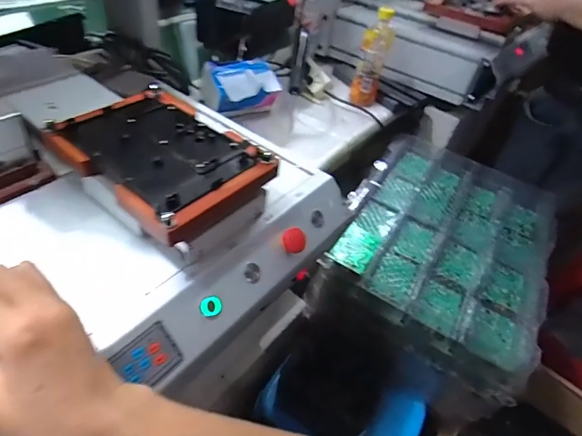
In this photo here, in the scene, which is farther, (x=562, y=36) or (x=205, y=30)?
(x=205, y=30)

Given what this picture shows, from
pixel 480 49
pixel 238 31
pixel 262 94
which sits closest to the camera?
pixel 262 94

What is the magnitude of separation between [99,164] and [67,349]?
0.221m

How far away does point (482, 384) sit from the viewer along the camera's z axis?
64.7cm

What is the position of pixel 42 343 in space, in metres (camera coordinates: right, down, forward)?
(-0.141, 0.071, 0.211)

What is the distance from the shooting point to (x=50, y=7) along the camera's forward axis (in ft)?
4.074

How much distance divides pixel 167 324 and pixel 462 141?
1161 millimetres

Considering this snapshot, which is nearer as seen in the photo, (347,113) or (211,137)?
(211,137)

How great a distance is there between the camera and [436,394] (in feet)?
2.433

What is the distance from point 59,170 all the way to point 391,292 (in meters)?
0.528

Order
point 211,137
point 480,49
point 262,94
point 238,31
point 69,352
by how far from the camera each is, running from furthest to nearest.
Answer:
1. point 238,31
2. point 480,49
3. point 262,94
4. point 211,137
5. point 69,352

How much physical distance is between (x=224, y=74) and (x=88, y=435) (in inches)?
28.64

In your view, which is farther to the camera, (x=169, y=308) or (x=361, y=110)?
(x=361, y=110)

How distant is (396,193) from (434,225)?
10.3 cm

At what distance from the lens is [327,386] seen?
719mm

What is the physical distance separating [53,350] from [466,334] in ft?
1.876

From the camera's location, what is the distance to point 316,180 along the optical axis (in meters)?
0.506

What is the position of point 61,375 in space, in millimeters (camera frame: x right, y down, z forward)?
(-130, 89, 211)

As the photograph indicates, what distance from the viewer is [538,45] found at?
3.080 feet

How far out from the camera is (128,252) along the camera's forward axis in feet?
1.264

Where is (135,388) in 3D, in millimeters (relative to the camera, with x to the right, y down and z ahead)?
(-102, 111, 250)

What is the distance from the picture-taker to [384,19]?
84.2 centimetres

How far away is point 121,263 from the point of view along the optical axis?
1.226ft
